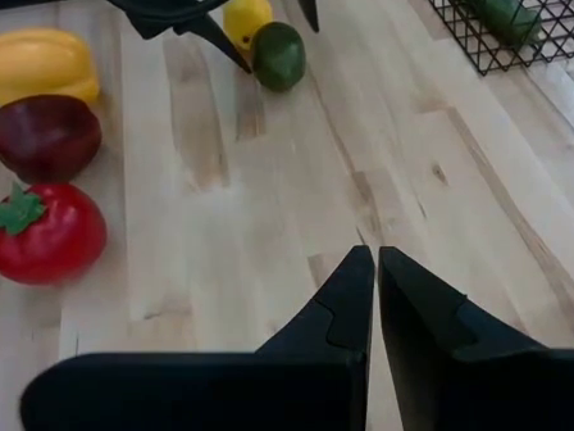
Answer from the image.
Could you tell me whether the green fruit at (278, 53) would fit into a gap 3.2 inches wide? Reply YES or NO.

YES

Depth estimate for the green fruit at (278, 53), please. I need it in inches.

14.9 inches

